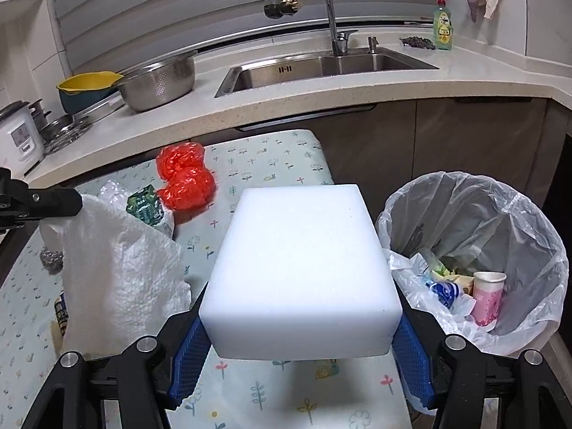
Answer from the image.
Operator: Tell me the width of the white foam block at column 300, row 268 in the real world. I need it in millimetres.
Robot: approx. 67 mm
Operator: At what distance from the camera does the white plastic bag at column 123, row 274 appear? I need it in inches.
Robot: approx. 7.2 in
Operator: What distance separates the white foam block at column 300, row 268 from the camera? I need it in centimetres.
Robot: approx. 10.5 cm
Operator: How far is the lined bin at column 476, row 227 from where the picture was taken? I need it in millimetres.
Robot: approx. 387 mm
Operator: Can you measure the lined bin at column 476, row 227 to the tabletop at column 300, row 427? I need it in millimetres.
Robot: approx. 373 mm
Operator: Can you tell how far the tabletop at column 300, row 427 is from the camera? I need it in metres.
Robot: approx. 0.166 m
